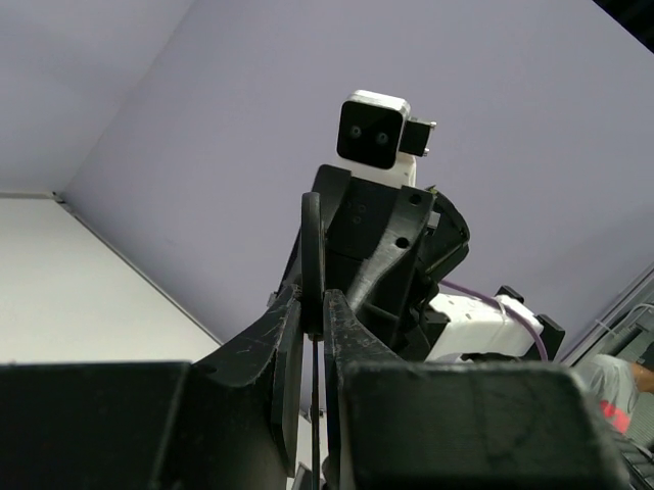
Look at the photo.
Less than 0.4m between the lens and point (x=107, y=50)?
No.
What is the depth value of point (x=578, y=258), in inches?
About 30.2in.
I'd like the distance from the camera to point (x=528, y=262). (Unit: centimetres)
About 78.1cm.
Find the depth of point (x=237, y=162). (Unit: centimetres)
About 83.8cm.
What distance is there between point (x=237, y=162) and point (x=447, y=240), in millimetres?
About 622mm.
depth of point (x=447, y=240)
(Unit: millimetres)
About 314mm.
